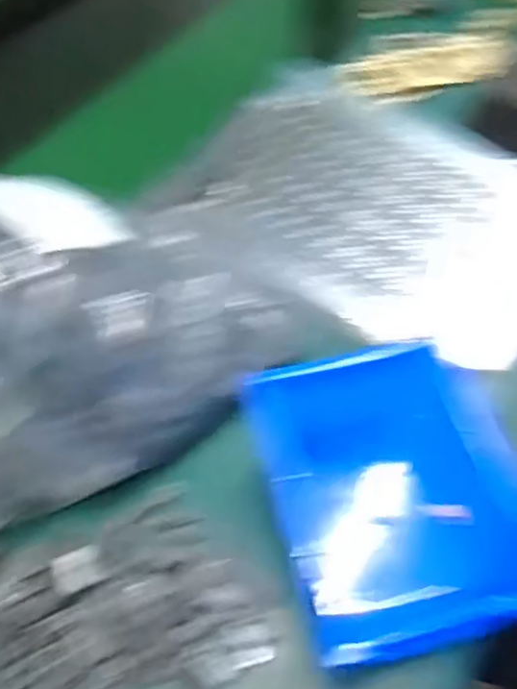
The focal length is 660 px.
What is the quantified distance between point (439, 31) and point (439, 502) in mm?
500

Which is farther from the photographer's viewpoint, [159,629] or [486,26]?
[486,26]

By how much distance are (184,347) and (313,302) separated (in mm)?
98

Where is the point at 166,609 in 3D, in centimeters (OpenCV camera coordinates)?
(-4.5, 13.0, 31.6)

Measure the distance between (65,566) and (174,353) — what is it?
123 millimetres

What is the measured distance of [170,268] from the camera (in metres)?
0.383

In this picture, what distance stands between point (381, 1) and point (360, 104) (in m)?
0.177

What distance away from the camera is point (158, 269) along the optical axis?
0.378 meters

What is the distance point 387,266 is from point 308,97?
201 mm

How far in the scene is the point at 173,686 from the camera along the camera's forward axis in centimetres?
31.2

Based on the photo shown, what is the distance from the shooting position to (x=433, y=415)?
345mm

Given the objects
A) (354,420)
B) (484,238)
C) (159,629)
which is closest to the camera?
(159,629)

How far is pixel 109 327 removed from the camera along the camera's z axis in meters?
0.344

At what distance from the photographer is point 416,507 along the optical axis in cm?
34.6

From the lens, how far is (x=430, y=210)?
480 millimetres

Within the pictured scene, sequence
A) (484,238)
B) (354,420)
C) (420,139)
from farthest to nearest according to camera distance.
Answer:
1. (420,139)
2. (484,238)
3. (354,420)

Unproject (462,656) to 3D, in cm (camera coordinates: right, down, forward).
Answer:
(9.6, 14.7, 29.8)

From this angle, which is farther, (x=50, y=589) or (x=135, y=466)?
(x=135, y=466)

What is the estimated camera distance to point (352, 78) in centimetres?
59.2

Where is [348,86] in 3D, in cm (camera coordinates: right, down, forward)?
(7.8, -22.2, 58.3)

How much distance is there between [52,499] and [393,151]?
1.191ft

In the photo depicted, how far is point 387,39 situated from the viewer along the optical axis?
25.49 inches

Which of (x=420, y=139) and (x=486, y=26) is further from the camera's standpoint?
(x=486, y=26)
